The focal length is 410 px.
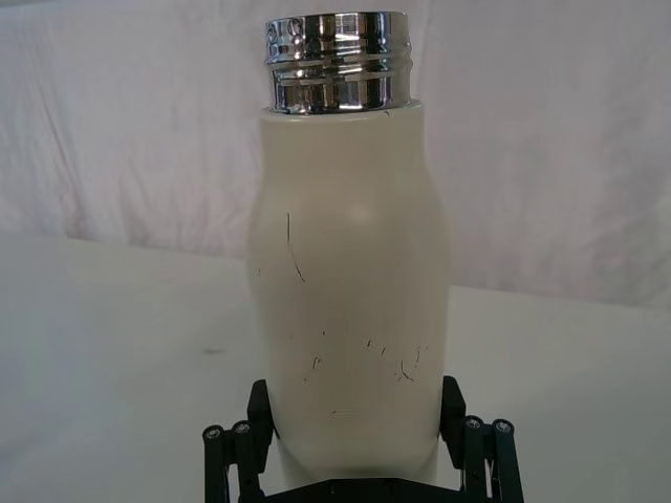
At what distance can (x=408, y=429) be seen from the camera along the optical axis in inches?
5.62

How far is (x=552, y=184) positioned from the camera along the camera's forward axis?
419mm

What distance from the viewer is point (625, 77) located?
0.36 m

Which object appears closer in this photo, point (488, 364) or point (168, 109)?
point (488, 364)

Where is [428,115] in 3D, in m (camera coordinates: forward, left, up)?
(0.428, -0.093, 0.148)

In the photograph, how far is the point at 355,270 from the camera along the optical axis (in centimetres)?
11.3

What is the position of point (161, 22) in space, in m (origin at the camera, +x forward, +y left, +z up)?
(0.488, 0.211, 0.281)

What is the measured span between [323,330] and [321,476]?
0.205 feet

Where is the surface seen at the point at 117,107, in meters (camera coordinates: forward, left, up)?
(0.556, 0.300, 0.205)

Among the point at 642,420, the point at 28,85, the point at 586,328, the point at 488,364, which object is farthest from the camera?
the point at 28,85

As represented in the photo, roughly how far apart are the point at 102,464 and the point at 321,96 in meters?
0.27

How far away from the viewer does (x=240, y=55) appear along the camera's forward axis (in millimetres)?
468

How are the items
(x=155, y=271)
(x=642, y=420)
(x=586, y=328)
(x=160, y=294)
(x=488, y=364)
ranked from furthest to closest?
(x=155, y=271) > (x=160, y=294) > (x=586, y=328) > (x=488, y=364) > (x=642, y=420)

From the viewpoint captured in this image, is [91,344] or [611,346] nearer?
[611,346]

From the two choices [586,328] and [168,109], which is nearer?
[586,328]

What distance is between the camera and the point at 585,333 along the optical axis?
35.7 cm

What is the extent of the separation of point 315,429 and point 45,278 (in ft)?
1.71

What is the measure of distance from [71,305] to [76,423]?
0.20m

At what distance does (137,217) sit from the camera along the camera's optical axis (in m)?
0.63

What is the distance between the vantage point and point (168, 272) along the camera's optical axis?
20.12 inches

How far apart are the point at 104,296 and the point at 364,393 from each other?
0.43 m

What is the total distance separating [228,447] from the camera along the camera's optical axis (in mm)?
147

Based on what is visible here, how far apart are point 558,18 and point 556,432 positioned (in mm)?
344
